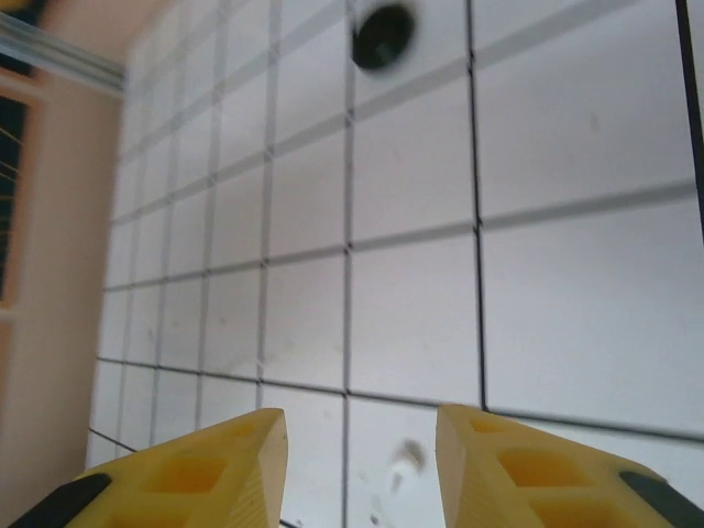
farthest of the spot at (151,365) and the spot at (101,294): spot at (101,294)
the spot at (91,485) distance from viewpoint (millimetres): 61
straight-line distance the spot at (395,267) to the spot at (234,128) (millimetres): 261
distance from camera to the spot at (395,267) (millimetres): 278
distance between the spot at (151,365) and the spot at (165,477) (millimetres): 491
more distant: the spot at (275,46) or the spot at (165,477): spot at (275,46)
